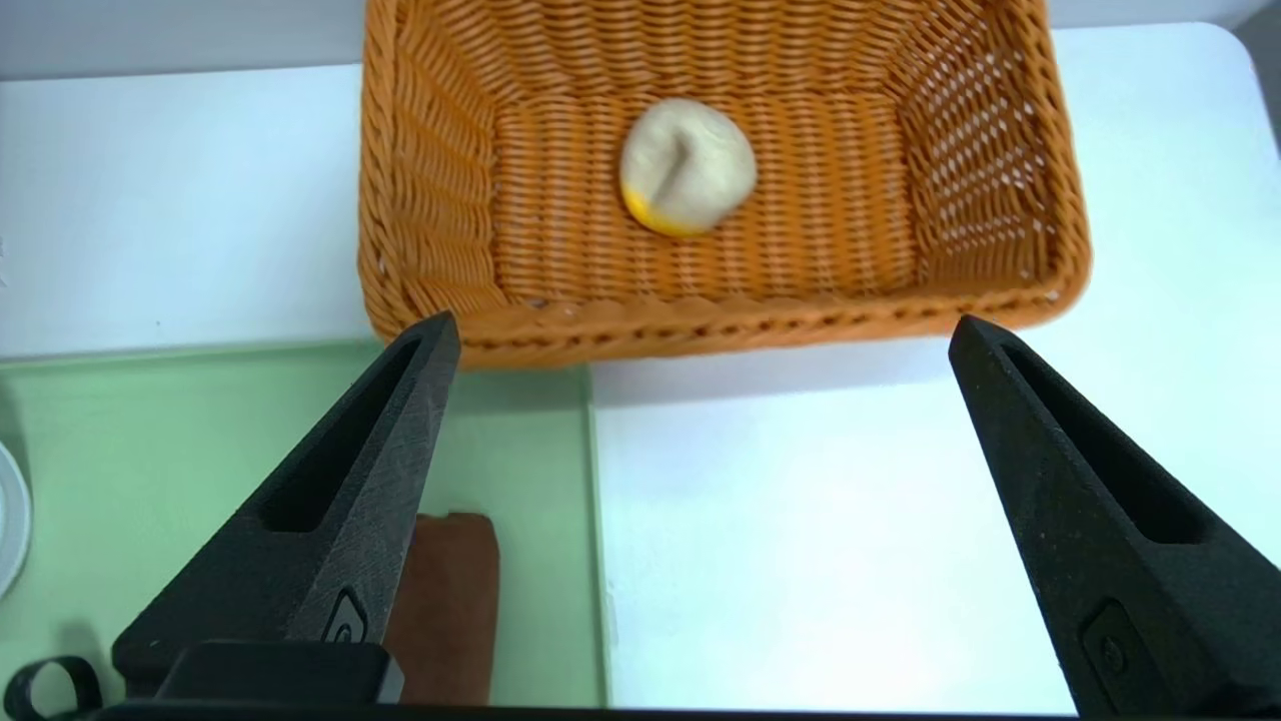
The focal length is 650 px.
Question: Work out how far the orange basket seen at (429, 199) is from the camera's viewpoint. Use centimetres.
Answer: 28.8 cm.

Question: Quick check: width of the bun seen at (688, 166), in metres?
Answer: Close to 0.065 m.

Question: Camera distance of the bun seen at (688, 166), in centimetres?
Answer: Estimated at 30.7 cm.

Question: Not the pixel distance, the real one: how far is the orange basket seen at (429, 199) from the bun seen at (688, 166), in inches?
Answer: Looks like 4.7 in.

